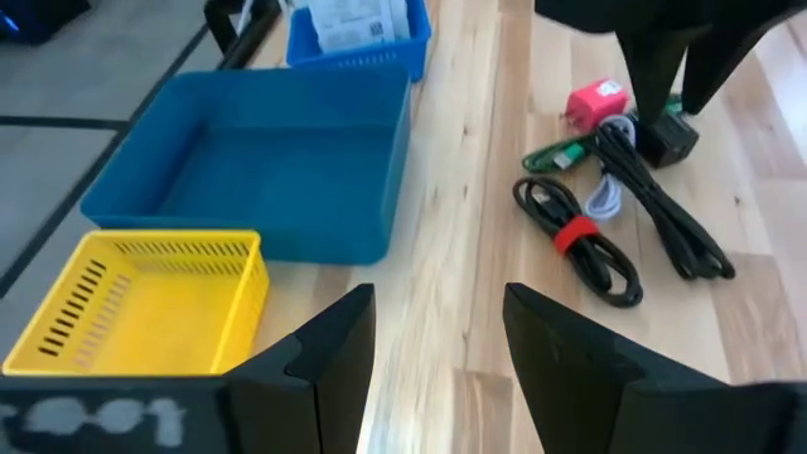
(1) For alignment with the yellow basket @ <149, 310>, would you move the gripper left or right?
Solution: Hmm, left.
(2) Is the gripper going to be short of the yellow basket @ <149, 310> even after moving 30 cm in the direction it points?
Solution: No.
